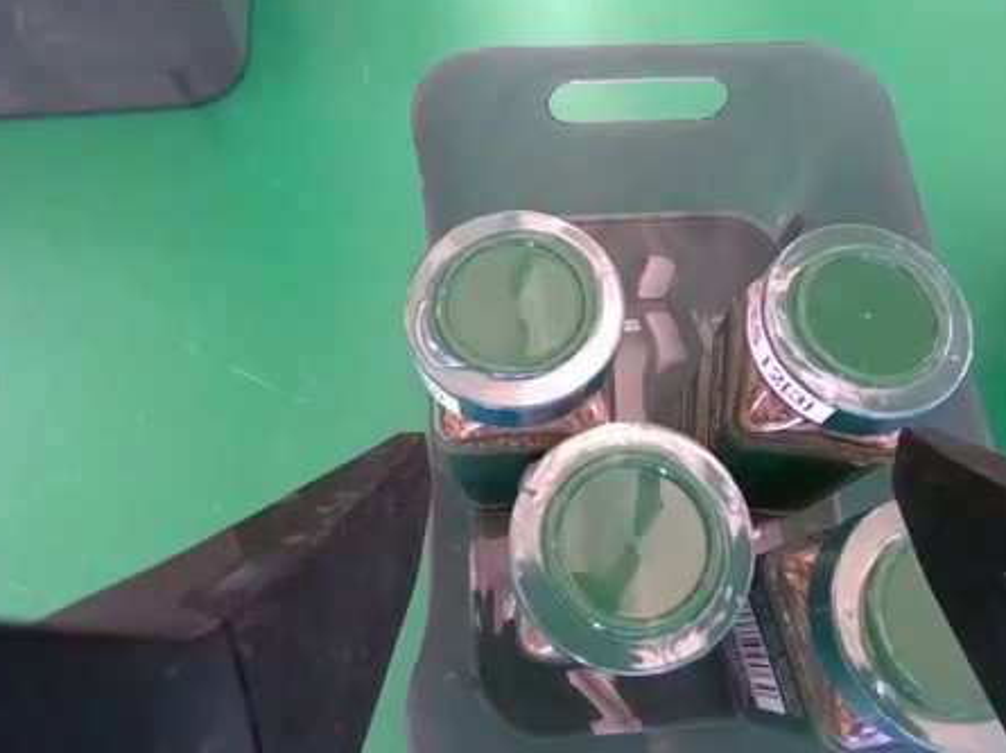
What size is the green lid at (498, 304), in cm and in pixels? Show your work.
Real size ≈ 3.3 cm
Edge pixels: (435, 304), (595, 304)
Apparent size = 595 - 435 = 160 px
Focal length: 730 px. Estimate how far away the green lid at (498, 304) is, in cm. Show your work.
Distance from the camera = focal length * real size / apparent size = 730 * 3.3 / 160 = 15.1 cm
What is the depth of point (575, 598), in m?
0.129
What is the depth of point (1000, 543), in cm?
7.7
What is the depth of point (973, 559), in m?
0.081
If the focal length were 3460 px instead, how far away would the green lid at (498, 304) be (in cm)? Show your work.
Distance from the camera = focal length * real size / apparent size = 3460 * 3.3 / 160 = 71.4 cm
